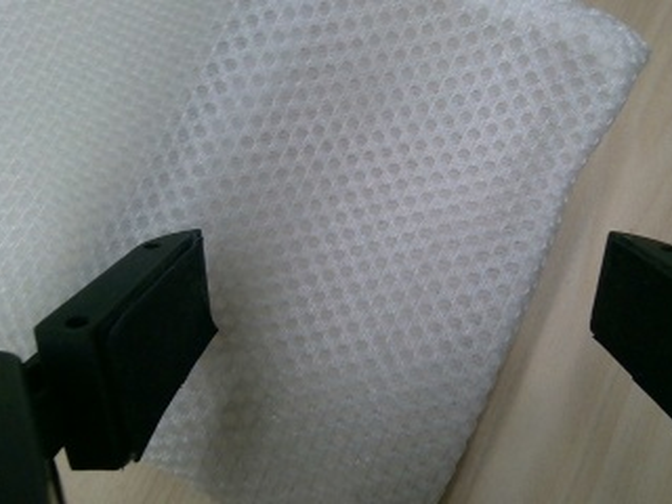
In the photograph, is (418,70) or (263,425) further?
(418,70)

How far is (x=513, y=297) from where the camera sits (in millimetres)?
121

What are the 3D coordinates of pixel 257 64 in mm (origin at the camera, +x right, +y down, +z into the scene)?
(-23, -56, 138)

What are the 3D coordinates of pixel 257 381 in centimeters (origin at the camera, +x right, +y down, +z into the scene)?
(-1.9, 3.1, 11.0)

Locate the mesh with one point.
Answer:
[366,211]

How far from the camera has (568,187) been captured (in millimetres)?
121

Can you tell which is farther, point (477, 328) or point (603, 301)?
point (477, 328)

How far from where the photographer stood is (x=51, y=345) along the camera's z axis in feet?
0.210

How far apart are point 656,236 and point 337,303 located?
98 millimetres

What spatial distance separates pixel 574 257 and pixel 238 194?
0.101 meters

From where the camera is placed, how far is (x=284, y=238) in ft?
0.430

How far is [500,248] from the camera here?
12.3 cm

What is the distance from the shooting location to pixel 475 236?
125 mm

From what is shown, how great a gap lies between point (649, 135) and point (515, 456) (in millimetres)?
106

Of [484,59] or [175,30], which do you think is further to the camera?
[175,30]

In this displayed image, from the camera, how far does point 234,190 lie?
0.135 metres

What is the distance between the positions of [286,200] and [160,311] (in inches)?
2.37

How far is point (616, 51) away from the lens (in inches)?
4.57
